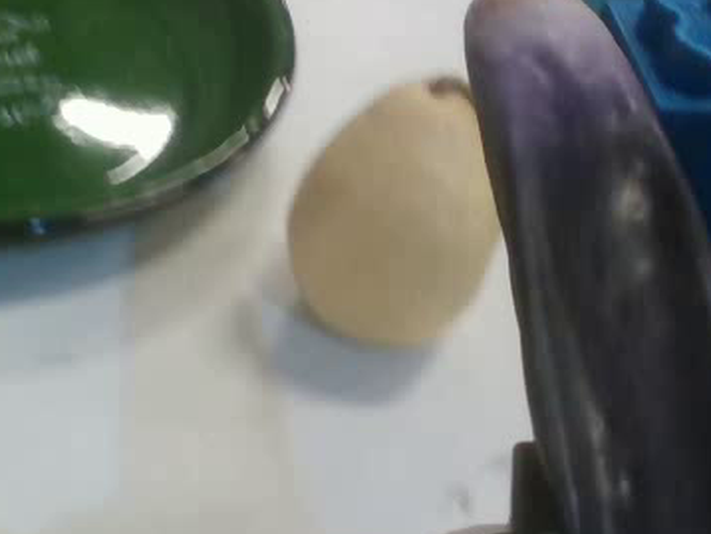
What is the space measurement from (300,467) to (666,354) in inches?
8.60

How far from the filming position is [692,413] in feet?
0.511

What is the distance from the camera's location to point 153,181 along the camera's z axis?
1.274ft

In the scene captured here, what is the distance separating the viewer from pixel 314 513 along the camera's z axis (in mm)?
353

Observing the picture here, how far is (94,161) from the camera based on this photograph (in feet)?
1.413

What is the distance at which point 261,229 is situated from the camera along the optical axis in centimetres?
42.9

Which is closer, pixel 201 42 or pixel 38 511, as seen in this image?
pixel 38 511

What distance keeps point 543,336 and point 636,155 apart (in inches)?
1.12

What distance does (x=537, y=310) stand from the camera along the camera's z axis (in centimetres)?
16.4

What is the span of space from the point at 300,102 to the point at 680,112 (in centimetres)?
58.3

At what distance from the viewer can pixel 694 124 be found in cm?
99.7

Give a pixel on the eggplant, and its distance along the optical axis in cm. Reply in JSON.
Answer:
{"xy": [632, 346], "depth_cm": 15.8}

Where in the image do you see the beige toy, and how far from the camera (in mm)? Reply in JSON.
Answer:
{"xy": [392, 225], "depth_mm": 354}

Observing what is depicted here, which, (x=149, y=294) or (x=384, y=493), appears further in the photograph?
(x=149, y=294)

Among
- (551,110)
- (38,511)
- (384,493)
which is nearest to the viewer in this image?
(551,110)

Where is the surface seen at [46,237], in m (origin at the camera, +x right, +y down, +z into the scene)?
(-0.093, -0.009, 0.370)

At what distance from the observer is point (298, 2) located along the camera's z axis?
1.737 ft

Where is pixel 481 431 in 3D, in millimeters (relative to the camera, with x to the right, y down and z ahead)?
(41, 54, 388)

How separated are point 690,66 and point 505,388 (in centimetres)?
66.0

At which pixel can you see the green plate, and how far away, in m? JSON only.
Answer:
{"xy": [86, 50], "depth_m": 0.469}
